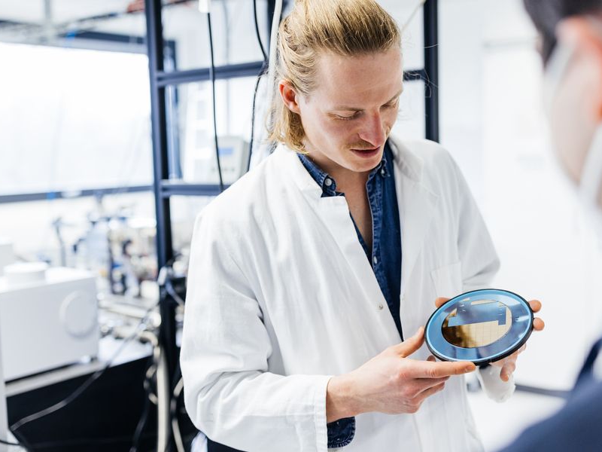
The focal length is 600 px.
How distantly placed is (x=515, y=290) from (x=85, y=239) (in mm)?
2188

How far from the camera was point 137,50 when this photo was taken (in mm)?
4205

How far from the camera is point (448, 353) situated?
901mm

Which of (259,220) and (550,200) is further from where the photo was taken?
(550,200)

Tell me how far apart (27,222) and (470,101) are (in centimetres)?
270

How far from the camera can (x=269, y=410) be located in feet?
3.24

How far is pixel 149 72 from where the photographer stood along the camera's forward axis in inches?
72.7

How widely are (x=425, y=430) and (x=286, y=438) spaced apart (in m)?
0.26

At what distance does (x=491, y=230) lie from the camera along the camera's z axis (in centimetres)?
322

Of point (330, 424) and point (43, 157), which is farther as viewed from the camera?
point (43, 157)

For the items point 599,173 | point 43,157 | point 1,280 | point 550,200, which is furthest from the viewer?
point 43,157

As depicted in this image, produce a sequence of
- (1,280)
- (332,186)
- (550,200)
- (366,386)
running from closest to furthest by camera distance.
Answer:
(366,386), (332,186), (1,280), (550,200)

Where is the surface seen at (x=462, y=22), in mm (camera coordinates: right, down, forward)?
(838, -1059, 3153)

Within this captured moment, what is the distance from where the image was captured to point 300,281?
3.46 feet

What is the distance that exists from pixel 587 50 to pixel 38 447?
1.86 m

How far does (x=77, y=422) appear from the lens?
74.1 inches

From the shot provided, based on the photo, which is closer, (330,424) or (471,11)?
(330,424)

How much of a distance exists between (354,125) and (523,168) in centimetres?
233

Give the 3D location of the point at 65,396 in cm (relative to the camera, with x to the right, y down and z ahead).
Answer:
(-71, 52, 179)

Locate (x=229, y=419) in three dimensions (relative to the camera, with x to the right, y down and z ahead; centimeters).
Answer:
(-12, 33, 102)

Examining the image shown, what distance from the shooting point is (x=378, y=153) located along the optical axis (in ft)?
3.45

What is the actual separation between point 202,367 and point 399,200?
479mm

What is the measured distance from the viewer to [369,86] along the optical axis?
1.00m
